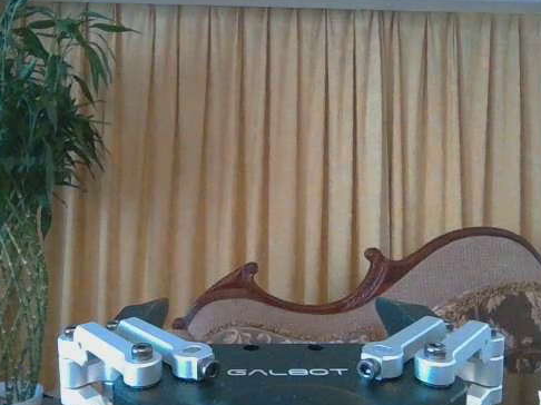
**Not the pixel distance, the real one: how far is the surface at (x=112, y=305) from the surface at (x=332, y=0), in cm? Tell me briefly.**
The estimated distance from the surface at (x=332, y=0) to the surface at (x=112, y=305) is 210.8 centimeters.

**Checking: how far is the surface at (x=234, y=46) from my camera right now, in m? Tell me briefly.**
Measured from the camera, the surface at (x=234, y=46) is 2.558 meters away.

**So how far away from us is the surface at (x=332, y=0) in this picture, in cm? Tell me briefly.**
The surface at (x=332, y=0) sits 246.1 centimeters from the camera.

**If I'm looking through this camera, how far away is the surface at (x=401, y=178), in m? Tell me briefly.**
The z-distance from the camera to the surface at (x=401, y=178) is 2.569 meters.

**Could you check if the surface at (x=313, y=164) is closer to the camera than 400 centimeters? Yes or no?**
Yes

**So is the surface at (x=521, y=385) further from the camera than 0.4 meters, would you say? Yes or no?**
Yes

